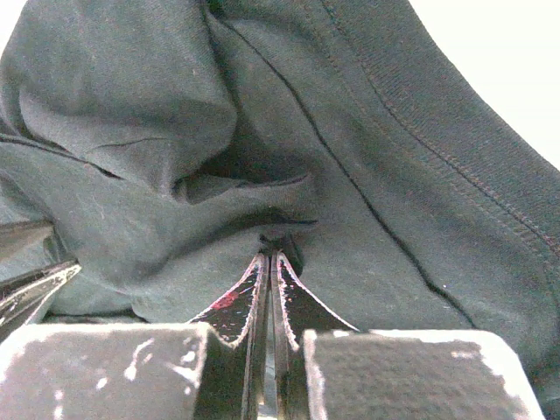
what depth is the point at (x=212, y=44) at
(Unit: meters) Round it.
roughly 0.12 m
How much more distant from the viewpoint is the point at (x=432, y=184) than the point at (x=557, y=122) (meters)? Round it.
roughly 0.02 m
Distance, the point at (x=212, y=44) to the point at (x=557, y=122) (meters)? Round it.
roughly 0.11 m
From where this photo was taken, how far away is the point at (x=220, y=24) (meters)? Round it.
roughly 0.12 m
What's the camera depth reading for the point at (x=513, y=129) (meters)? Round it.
roughly 0.10 m
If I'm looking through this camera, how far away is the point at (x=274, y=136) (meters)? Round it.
roughly 0.14 m
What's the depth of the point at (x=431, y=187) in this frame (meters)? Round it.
roughly 0.12 m
